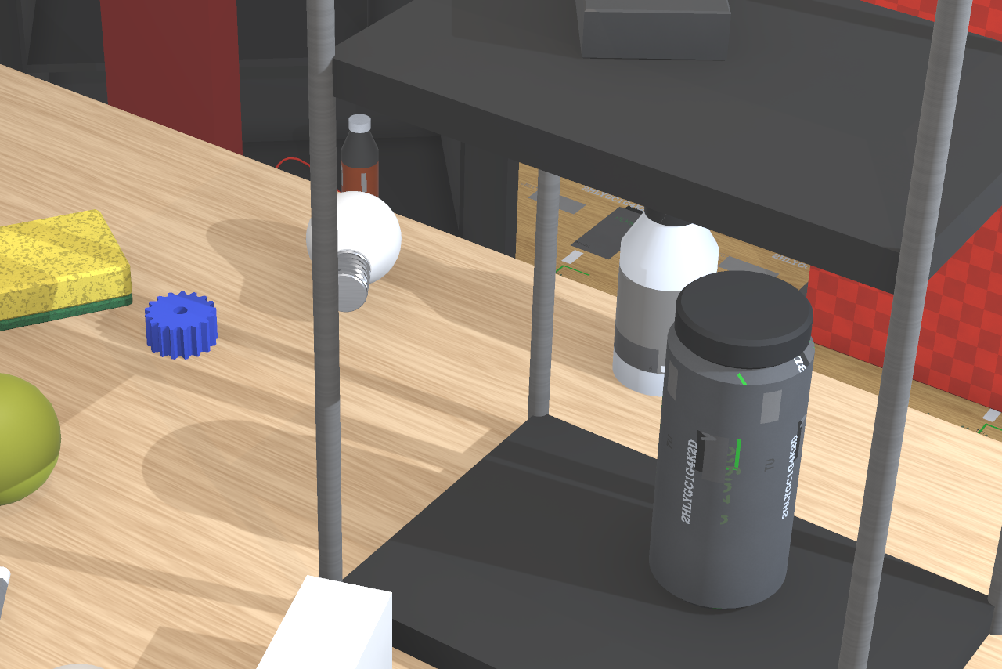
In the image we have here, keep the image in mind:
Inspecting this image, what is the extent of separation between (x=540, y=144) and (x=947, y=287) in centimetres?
197.8

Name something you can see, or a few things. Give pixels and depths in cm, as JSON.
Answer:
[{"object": "bulb", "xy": [362, 245], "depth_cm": 124.6}, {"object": "jar", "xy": [731, 439], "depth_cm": 97.0}]

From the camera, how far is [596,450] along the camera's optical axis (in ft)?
3.71

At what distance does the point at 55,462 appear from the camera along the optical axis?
3.624ft

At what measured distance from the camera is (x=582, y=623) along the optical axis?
40.21 inches

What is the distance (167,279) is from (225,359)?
0.09 metres

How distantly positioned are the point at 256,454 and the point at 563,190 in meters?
2.10

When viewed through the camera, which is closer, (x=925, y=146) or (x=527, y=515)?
(x=925, y=146)

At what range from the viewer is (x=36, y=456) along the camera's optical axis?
3.550ft

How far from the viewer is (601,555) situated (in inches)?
41.82

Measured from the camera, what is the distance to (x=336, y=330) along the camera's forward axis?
0.95m

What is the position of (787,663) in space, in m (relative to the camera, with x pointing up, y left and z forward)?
(-0.148, -0.129, 1.003)

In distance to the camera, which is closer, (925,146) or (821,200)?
(925,146)

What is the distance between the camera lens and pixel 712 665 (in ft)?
3.28

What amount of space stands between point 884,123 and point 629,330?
35.7cm

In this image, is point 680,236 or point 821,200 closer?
point 821,200

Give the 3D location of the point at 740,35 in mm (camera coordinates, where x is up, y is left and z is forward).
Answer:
(121, -98, 908)

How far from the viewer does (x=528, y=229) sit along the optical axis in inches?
122.97
